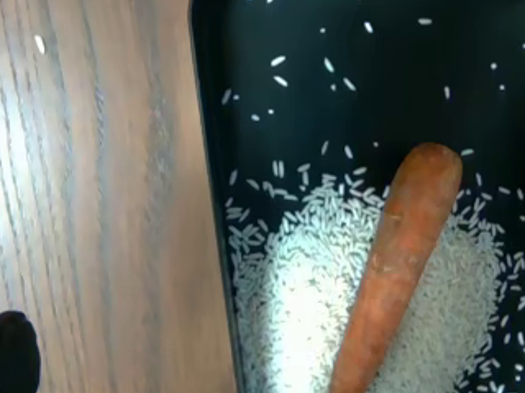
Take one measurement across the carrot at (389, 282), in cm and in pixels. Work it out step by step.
Actual span ≈ 2.1 cm
Edge pixels: (365, 273), (412, 292)
Span in the image = sqrt((412 - 365)^2 + (292 - 273)^2) = 51 px
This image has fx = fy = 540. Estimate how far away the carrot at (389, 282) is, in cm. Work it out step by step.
Depth = focal length * actual span / span in the image = 540 * 2.1 / 51 = 22.2 cm
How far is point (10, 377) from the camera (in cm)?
9.1
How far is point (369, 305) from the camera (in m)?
0.231
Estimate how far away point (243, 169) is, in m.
0.229
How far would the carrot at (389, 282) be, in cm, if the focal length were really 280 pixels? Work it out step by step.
Depth = focal length * actual span / span in the image = 280 * 2.1 / 51 = 11.5 cm
